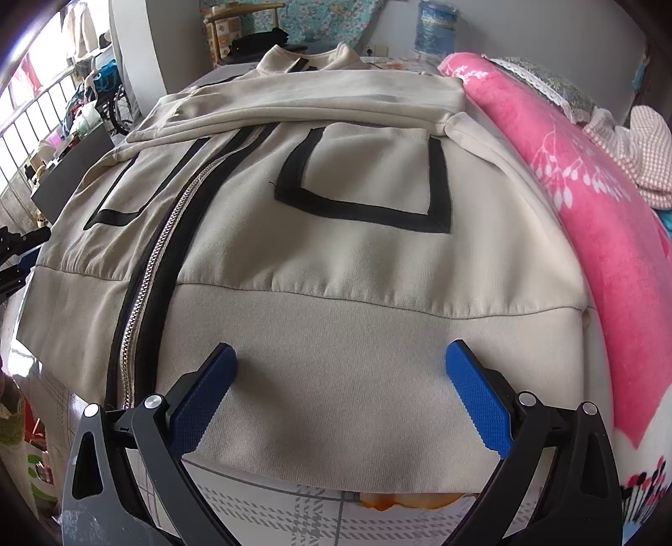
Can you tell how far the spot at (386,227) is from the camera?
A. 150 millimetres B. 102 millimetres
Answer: A.
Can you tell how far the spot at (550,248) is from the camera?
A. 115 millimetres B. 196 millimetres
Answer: A.
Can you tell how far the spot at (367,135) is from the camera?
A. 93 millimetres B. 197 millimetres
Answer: B.
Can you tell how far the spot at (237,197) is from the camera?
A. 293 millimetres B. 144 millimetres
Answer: B.
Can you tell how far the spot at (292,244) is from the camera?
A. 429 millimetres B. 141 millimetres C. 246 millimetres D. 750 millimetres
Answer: B.
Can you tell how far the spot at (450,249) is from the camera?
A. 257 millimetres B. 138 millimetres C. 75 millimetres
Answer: B.
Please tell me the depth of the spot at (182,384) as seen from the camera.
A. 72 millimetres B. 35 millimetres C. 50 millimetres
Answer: A.
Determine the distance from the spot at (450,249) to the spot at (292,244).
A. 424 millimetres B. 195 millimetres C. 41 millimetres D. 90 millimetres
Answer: D.
